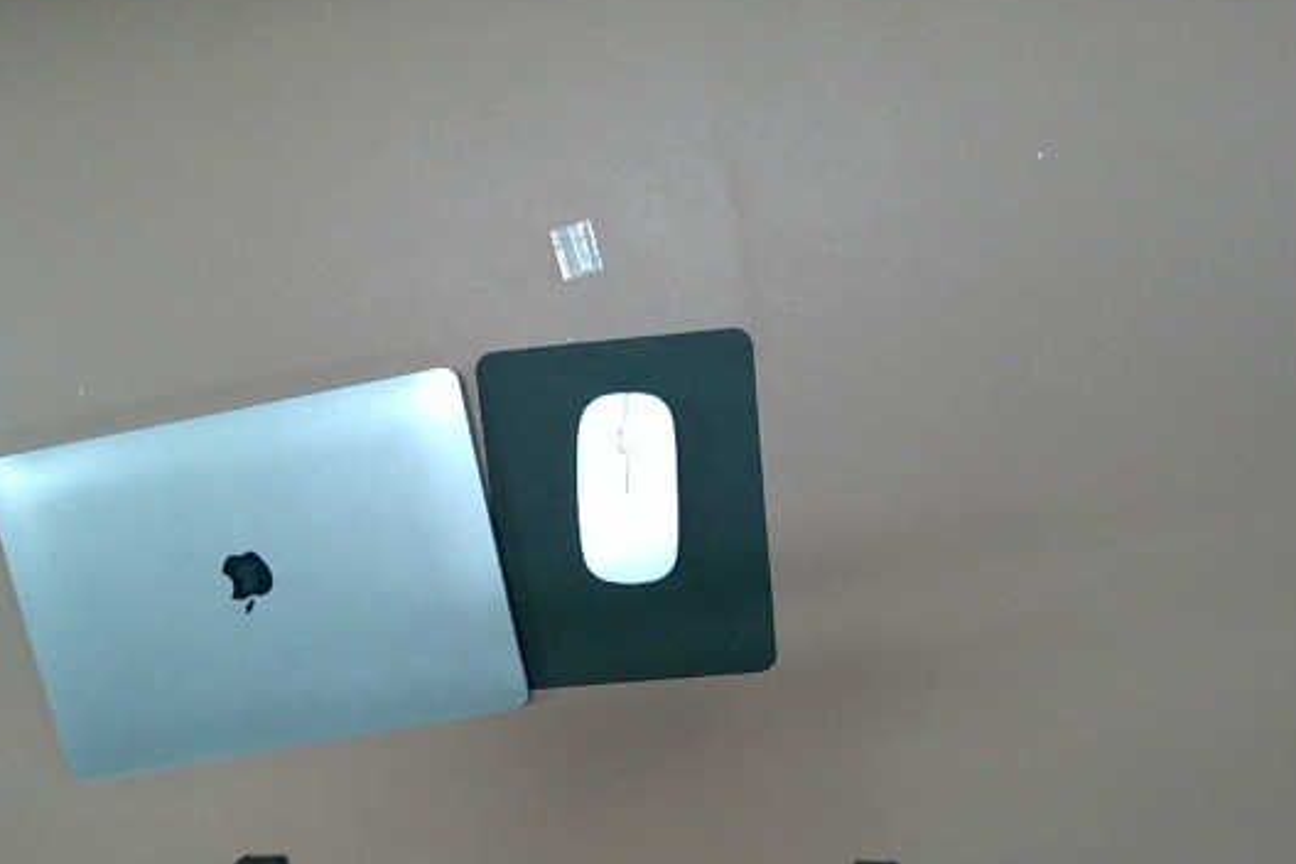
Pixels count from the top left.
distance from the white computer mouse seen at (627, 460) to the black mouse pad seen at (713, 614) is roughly 10.8 cm
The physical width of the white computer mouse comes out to 5.8 cm.
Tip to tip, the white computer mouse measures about 11.2 cm.
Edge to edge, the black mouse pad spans 16.0 cm.
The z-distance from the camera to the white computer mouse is 55.9 cm.
